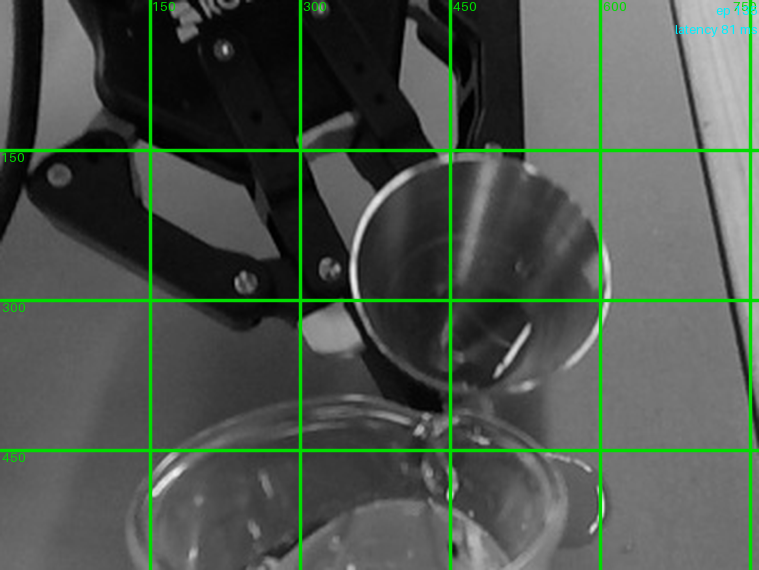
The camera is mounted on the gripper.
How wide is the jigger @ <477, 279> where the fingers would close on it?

Around 51 mm

